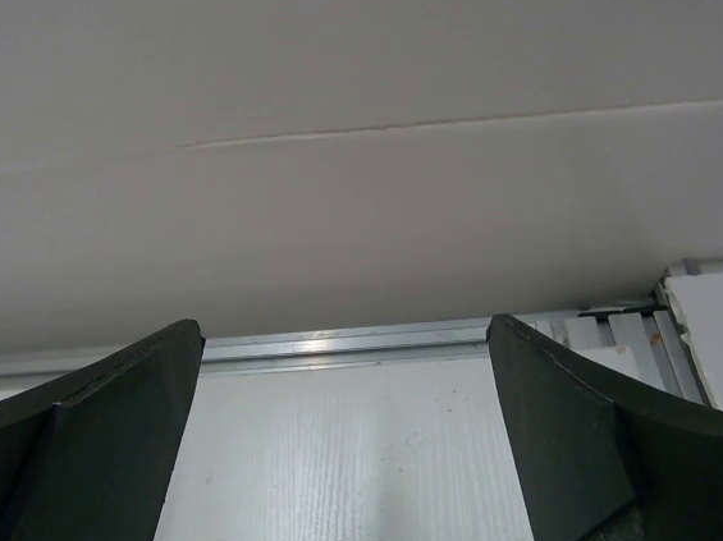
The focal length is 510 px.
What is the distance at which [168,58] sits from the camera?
0.663ft

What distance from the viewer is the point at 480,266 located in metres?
0.329

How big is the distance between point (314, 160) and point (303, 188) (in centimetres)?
2.2

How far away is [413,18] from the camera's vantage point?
19.0 cm

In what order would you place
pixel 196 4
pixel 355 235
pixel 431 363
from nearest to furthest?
pixel 196 4 < pixel 355 235 < pixel 431 363

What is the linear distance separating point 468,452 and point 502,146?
0.172 meters

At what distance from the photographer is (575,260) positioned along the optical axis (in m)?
0.324

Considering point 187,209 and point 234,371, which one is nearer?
point 187,209

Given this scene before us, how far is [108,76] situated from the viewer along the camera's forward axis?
0.685 ft

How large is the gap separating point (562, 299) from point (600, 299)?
2.6 cm

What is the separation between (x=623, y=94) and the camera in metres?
0.219

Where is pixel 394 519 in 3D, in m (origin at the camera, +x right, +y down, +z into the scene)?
(0.018, 0.138, 0.279)

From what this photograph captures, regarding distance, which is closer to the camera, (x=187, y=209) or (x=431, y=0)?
(x=431, y=0)

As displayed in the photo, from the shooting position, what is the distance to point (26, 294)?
35.7 cm

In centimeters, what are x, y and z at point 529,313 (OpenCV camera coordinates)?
(11.9, 3.1, 35.9)

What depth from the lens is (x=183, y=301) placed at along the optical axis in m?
0.362

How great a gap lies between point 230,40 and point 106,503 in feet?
0.550

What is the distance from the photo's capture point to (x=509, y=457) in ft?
0.945

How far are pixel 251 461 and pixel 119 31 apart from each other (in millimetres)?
239

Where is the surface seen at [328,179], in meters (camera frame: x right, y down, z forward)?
(-0.017, -0.047, 0.263)

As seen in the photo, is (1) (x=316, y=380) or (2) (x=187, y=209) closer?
(2) (x=187, y=209)

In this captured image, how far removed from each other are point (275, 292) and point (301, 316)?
33mm

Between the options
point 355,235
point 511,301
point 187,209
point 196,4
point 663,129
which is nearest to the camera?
point 196,4
